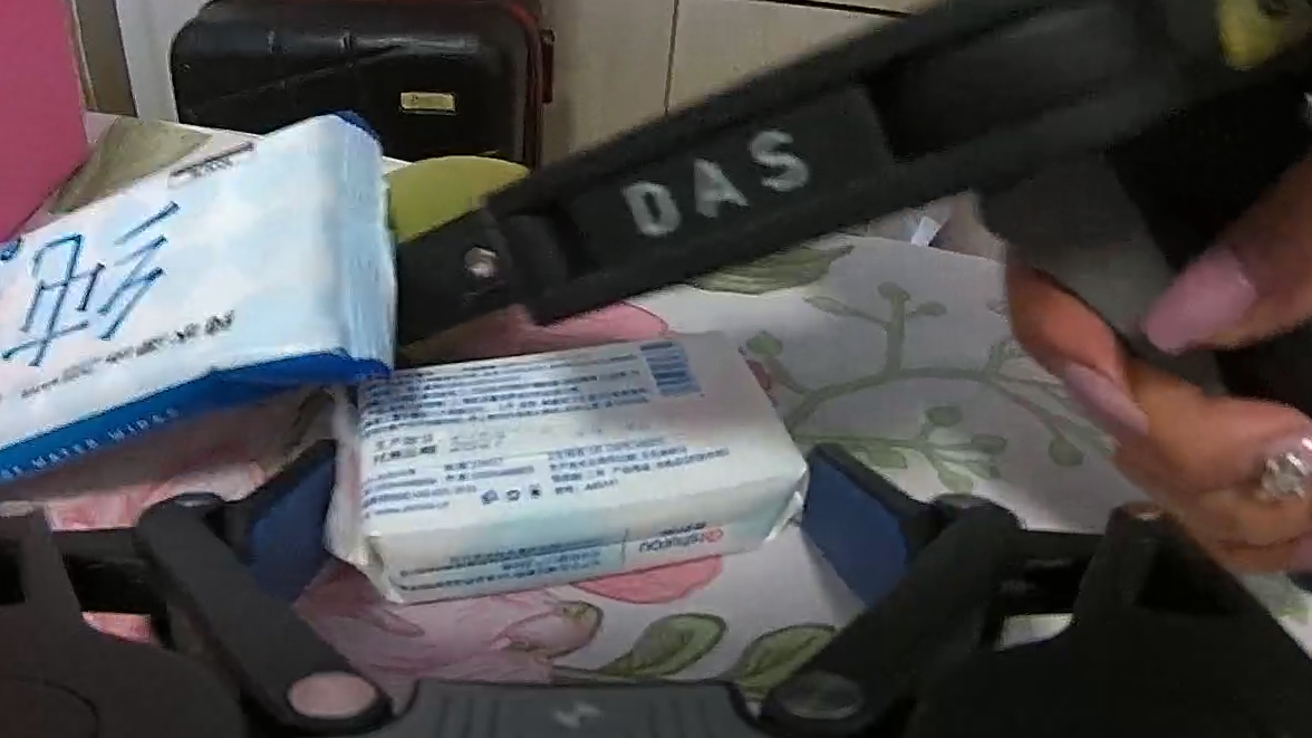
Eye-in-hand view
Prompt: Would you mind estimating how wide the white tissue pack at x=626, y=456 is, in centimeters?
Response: 4.1

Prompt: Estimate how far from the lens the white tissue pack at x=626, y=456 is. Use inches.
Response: 5.3

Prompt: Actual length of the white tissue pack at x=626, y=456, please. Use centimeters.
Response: 7.7

